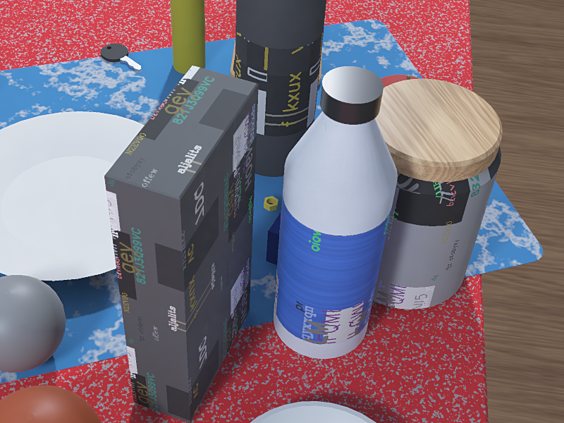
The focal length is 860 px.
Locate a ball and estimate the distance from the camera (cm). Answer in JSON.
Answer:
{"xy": [28, 323], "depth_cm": 47.8}

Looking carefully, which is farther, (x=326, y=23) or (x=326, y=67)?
(x=326, y=23)

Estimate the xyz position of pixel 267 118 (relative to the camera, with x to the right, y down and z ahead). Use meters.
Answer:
(-0.010, -0.066, 0.603)

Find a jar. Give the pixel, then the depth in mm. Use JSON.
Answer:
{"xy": [434, 187], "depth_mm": 480}

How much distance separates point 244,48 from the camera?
574 mm

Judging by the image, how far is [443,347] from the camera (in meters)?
0.542

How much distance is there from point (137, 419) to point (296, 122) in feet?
0.776

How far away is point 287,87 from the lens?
584mm

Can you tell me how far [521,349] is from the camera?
1658mm

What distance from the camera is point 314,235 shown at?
454 millimetres

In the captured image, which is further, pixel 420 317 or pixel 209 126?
pixel 420 317

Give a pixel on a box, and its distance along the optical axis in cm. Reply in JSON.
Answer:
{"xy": [185, 237], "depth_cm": 38.6}

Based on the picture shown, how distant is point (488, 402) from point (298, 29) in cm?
117.8

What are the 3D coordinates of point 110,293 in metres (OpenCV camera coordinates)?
(-0.112, 0.053, 0.557)

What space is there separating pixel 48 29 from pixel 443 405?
1.584ft

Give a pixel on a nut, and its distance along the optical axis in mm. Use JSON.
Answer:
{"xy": [272, 201], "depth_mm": 622}

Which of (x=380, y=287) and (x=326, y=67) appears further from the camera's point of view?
(x=326, y=67)

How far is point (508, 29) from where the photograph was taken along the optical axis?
8.020 ft

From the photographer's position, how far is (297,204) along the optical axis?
44.9cm

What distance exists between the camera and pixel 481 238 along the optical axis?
60.9 cm

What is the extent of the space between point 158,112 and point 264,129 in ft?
0.702
